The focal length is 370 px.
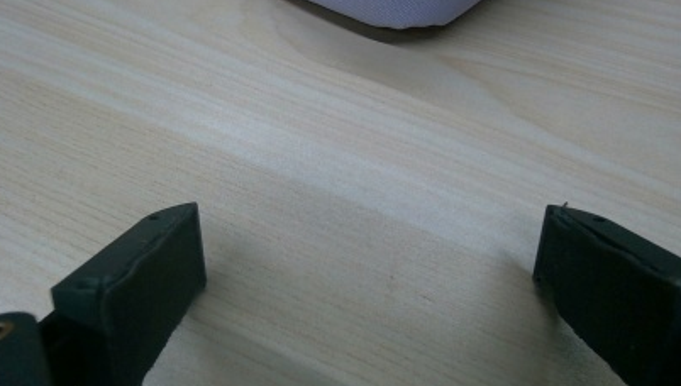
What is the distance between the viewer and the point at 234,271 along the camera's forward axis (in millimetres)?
100

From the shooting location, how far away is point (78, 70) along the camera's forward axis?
0.134 meters

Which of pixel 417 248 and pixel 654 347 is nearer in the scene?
pixel 654 347

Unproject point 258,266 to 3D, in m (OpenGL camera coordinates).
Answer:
(-0.022, -0.020, -0.100)

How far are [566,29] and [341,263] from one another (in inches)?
5.15

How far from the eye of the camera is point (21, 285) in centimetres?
9.7

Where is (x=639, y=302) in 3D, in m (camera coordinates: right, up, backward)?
(0.050, -0.018, -0.061)

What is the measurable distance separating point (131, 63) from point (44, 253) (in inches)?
2.92

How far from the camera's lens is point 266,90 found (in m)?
0.130

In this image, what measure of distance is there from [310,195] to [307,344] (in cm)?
4.2

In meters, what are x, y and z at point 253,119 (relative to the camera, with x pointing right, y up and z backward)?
(-0.029, 0.025, -0.124)

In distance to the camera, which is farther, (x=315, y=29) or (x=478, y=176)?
(x=315, y=29)

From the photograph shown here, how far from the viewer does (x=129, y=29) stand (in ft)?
0.474

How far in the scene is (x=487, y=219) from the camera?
0.108m

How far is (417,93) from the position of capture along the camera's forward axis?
0.130 meters

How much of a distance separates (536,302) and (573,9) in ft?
0.415

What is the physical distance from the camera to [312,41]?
142 mm

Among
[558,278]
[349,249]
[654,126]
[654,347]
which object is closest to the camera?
[654,347]

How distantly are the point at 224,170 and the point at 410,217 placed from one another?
0.059m

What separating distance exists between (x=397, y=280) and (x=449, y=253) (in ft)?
0.056

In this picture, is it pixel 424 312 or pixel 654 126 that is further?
pixel 654 126

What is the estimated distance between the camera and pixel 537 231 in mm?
106

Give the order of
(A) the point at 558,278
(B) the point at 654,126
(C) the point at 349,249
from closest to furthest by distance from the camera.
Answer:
(A) the point at 558,278, (C) the point at 349,249, (B) the point at 654,126
